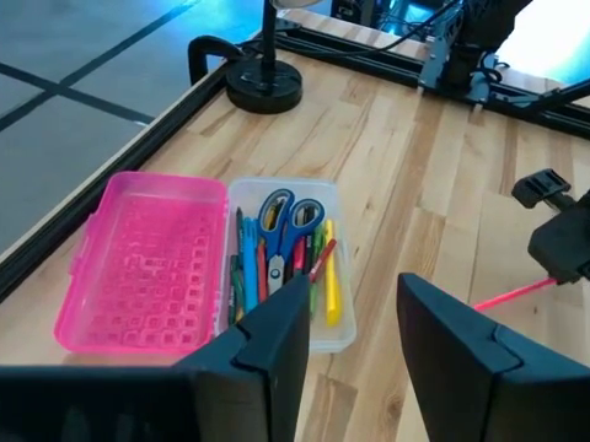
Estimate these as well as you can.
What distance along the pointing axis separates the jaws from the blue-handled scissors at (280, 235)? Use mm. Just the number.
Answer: 324
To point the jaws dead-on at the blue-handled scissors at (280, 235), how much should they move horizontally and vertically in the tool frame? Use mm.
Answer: left by 55 / down by 110
